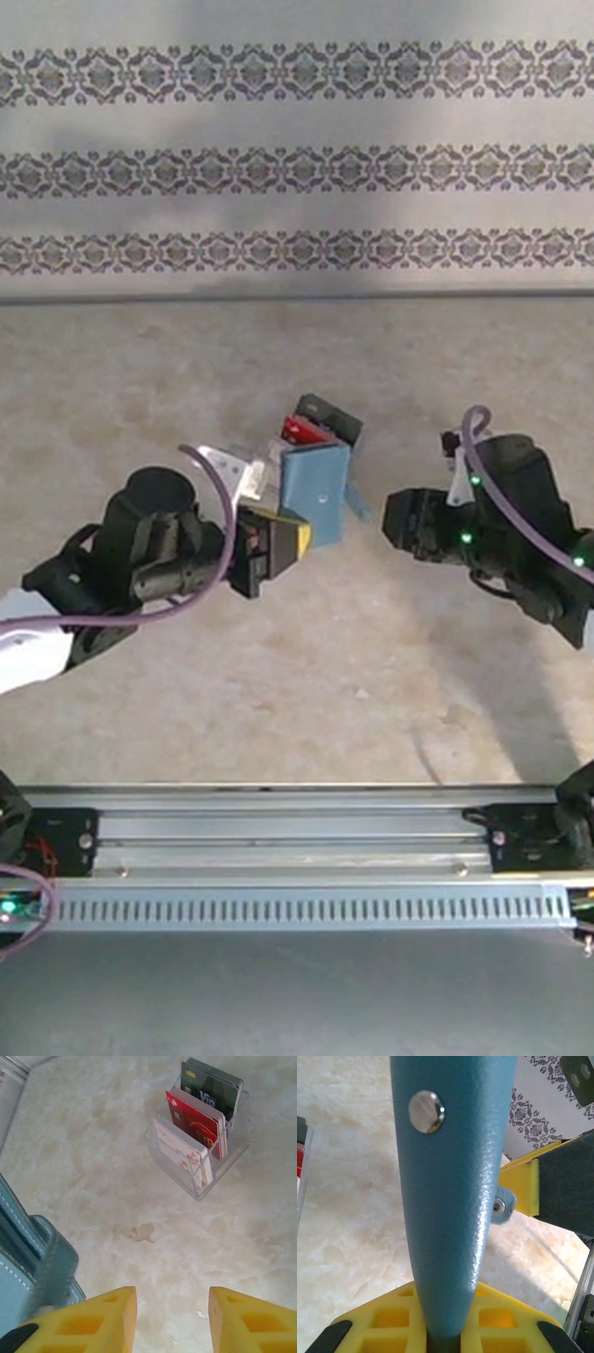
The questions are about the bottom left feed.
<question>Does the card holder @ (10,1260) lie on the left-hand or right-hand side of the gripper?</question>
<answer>Left, as far as I can tell.</answer>
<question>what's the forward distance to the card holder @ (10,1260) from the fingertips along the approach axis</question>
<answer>Estimated 0.01 m.</answer>
